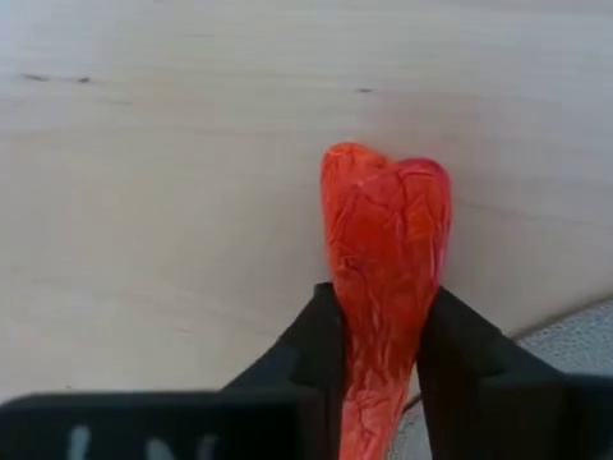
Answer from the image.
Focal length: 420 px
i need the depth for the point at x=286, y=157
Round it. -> 4 inches
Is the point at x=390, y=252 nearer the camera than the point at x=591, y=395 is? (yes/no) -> No
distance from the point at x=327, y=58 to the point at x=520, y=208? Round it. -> 2 inches
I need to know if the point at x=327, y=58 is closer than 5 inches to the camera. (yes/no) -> Yes
